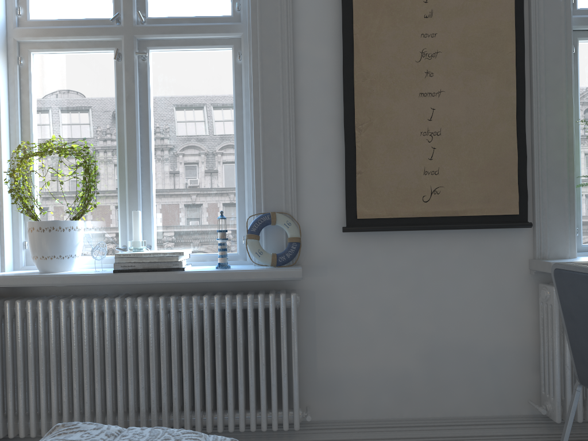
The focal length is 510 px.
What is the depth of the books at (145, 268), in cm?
208.2
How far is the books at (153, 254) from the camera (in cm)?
208.8
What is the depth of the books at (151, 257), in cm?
208.8
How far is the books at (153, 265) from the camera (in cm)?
209.5
